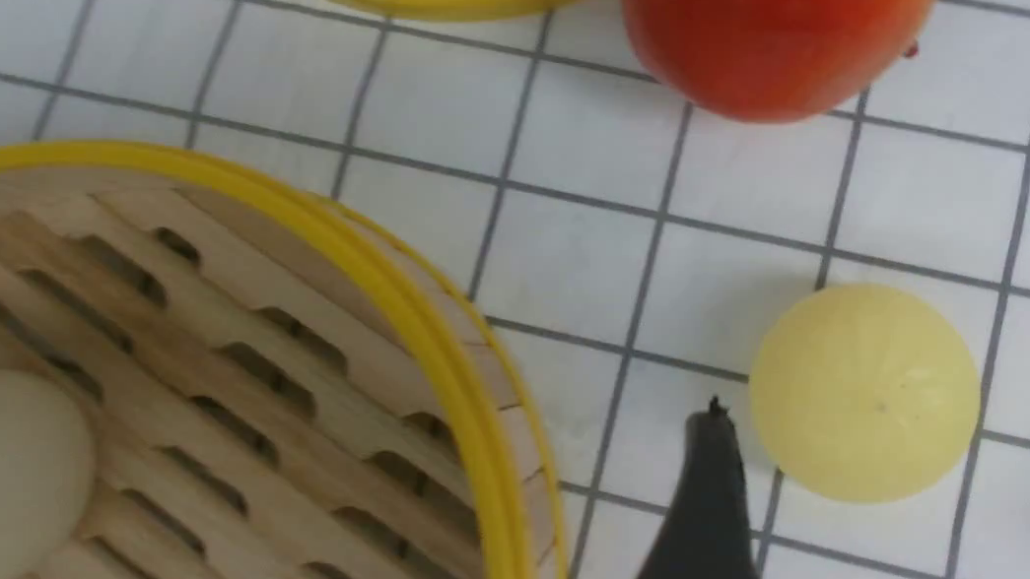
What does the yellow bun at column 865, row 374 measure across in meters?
Somewhere near 0.055 metres.
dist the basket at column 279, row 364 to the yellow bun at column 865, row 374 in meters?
Looks like 0.150 metres.
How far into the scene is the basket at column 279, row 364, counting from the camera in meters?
It's 0.238 metres away.
